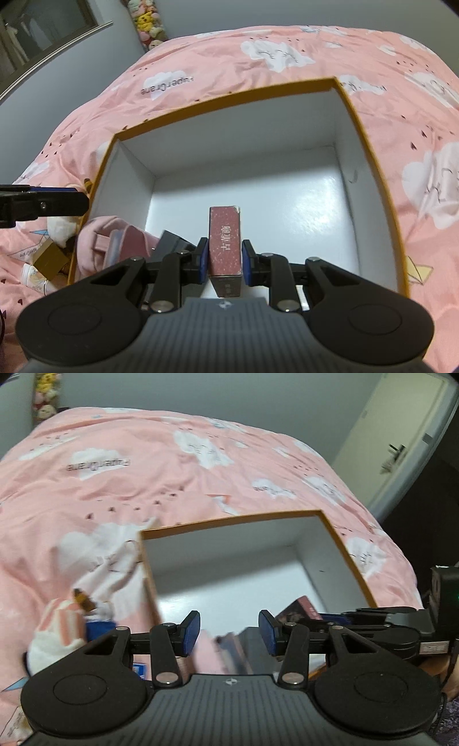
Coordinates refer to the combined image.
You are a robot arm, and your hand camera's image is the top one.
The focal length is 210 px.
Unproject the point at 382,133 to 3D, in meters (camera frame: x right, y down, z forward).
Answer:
(0.242, -0.094, 0.259)

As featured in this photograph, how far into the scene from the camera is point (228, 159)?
0.324 meters

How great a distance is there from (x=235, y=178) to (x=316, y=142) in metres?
0.126

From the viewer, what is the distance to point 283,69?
1.775 feet

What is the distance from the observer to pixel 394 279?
10.4 cm

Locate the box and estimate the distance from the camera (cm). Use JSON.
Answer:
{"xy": [370, 161], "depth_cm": 14.2}

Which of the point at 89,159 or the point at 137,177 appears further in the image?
the point at 89,159

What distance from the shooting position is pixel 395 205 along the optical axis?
8.06 inches

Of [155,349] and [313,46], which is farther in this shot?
[313,46]

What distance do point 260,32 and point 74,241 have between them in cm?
99.3

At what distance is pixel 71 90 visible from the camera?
4.025 feet

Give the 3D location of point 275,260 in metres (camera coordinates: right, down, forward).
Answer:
(0.024, 0.031, 0.096)

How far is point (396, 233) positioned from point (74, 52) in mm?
2046

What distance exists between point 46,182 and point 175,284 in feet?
1.520

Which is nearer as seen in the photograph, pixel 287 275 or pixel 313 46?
pixel 287 275

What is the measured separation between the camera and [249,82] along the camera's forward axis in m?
0.473

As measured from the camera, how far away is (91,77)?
1.372 m

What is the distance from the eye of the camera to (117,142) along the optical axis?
279 millimetres

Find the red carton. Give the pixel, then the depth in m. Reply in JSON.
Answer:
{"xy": [224, 239], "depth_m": 0.144}
